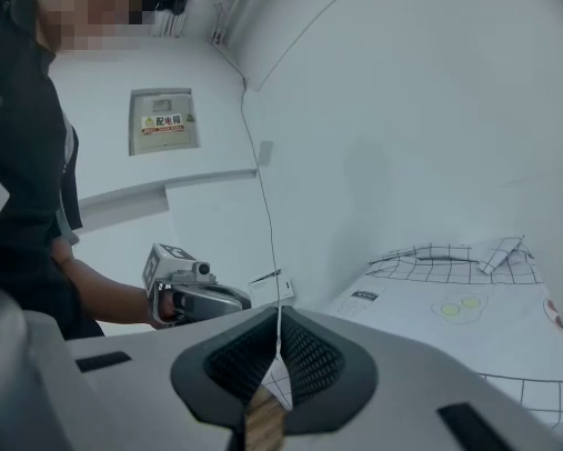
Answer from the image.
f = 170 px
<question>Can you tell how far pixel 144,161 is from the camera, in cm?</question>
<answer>Approximately 82.7cm.</answer>
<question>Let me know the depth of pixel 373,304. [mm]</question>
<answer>Around 428mm.</answer>
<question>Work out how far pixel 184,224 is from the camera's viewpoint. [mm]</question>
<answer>About 979mm.</answer>
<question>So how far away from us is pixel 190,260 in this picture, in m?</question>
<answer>0.250m or so.</answer>
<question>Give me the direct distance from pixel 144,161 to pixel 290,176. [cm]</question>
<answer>The distance is about 92.9cm.</answer>
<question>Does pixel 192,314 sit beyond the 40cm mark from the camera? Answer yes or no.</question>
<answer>No.</answer>
